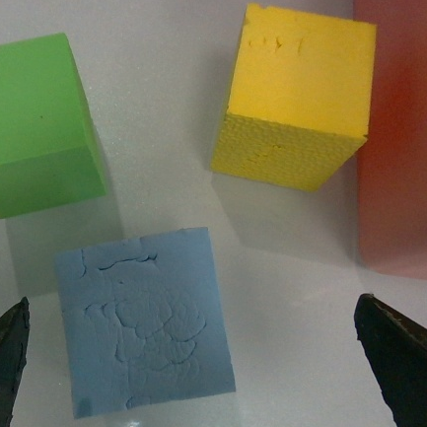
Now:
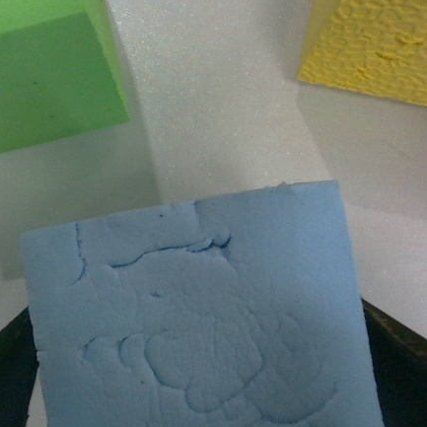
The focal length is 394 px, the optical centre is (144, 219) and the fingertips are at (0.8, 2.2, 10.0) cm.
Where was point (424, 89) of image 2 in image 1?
[280, 177]
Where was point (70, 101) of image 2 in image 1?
[72, 184]
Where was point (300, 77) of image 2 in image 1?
[211, 169]
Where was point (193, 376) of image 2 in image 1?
[139, 321]
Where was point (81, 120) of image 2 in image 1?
[76, 195]
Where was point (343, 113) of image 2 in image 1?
[239, 190]
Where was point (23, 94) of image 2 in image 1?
[46, 181]
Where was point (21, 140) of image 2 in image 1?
[36, 206]
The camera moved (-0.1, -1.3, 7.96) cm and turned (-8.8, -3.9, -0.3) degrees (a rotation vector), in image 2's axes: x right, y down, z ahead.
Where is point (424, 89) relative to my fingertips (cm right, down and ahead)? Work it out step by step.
Match in image 1: (280, 177)
Lens distortion: small
Without the rotation = (280, 177) rotated by (8.8, 3.9, 0.3) degrees = (316, 113)
Parallax in x = 316 - 424 = -108 px
Pixels from centre = 316 - 144 = 172 px
Depth = (focal length · move right - pixels from centre · move ahead) / parallax = (394 · (-0.1) - 172 · 7.96) / (-108) = (-39.4 - 1369.12) / (-108) = -1408.52 / (-108) = 13.0 cm
Right of the camera = (x - centre x) · depth / focal length = (424 - 144) · 13.0 / 394 = 9.2 cm
Down from the camera = (y - centre y) · depth / focal length = (89 - 219) · 13.0 / 394 = -4.3 cm
From the fingertips = (right, down, depth) - fingertips = (9.2, -4.3, 13.0) - (0.8, 2.2, 10.0) = (8.4, -6.5, 3.0) cm
Between the fingers? no
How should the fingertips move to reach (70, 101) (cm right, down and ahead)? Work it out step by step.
Match in image 1: (72, 184)
Lens distortion: small
Without the rotation = (72, 184) rotated by (8.8, 3.9, 0.3) degrees = (98, 122)
Parallax in x = 98 - 70 = 28 px
Pixels from centre = 98 - 144 = -46 px
Depth = (focal length · move right - pixels from centre · move ahead) / parallax = (394 · (-0.1) - (-46) · 7.96) / 28 = (-39.4 - (-366.16)) / 28 = 326.76 / 28 = 11.7 cm
Right of the camera = (x - centre x) · depth / focal length = (70 - 144) · 11.7 / 394 = -2.2 cm
Down from the camera = (y - centre y) · depth / focal length = (101 - 219) · 11.7 / 394 = -3.5 cm
From the fingertips = (right, down, depth) - fingertips = (-2.2, -3.5, 11.7) - (0.8, 2.2, 10.0) = (-3.0, -5.7, 1.7) cm
Between the fingers? no
